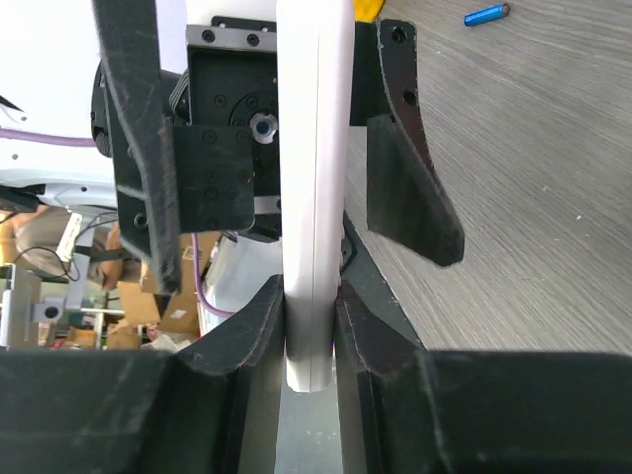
1. The surface at (x=63, y=312) — depth, in millimetres?
Roughly 750 mm.
2. If you measured from the camera, how much farther would the surface at (x=432, y=63) be than the surface at (x=523, y=158), in millimetres?
107 mm farther.
3. Where along the depth axis is the surface at (x=496, y=214), counting from the camera, in millimetres?
The camera is 321 mm from the surface at (x=496, y=214).
4. the surface at (x=490, y=233) vs the surface at (x=182, y=430), which is further away
It would be the surface at (x=490, y=233).
5. Tell me the distance from the viewpoint to the surface at (x=183, y=144). [millimetres]
About 174 mm from the camera.
